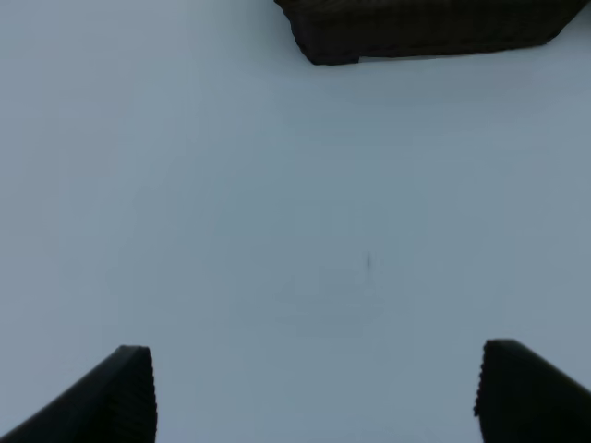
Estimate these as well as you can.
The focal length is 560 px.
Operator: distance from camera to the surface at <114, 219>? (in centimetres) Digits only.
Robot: 47.7
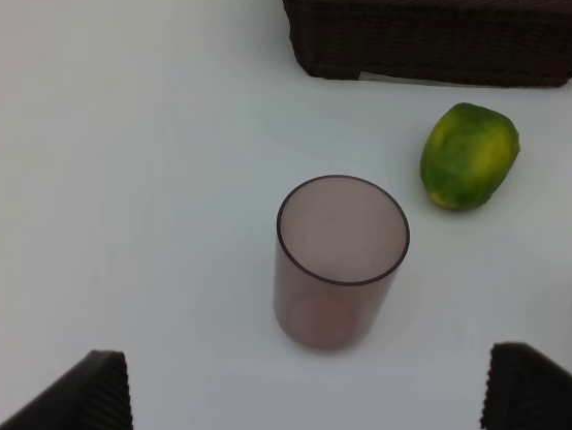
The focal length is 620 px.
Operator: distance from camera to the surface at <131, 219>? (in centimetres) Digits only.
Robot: 44.1
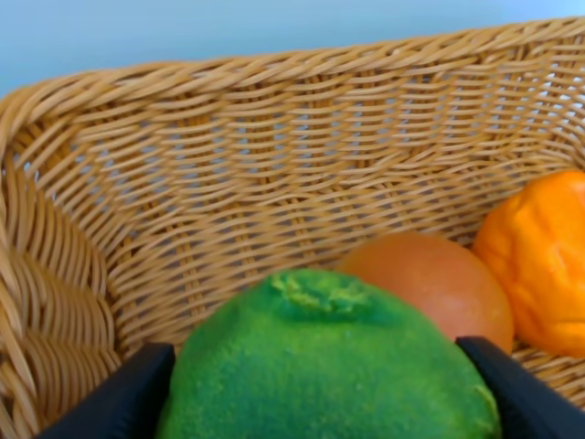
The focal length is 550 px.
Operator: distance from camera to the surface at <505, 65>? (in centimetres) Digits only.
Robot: 27.4
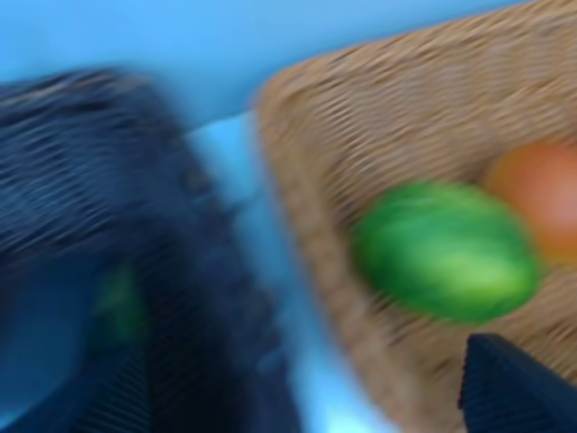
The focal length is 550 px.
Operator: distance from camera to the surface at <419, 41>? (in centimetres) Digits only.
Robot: 29.2
